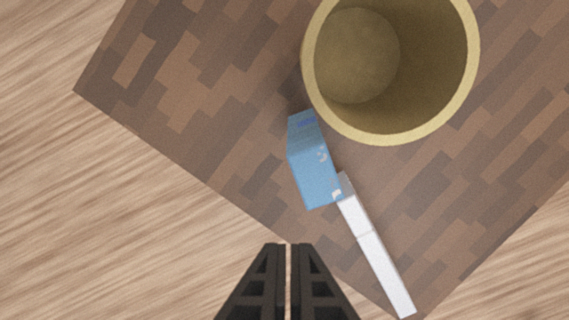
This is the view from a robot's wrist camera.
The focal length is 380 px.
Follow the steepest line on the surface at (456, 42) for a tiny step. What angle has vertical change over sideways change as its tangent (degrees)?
89°
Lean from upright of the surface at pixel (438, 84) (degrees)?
1°
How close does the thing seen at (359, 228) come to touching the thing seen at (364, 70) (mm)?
38 mm
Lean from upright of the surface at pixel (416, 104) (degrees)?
1°
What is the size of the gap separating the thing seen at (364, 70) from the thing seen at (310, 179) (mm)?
6 mm
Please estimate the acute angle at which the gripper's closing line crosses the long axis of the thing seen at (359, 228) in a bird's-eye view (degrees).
61°
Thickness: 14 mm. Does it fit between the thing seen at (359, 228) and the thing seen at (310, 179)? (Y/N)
Y
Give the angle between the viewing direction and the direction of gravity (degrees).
16°
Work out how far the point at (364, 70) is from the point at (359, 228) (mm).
87 mm
